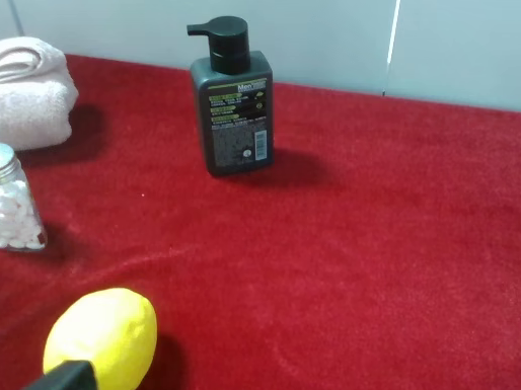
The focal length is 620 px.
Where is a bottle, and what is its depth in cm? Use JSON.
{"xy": [231, 79], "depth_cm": 49.6}
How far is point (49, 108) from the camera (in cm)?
54.4
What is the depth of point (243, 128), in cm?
53.3
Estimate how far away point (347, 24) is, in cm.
64.0
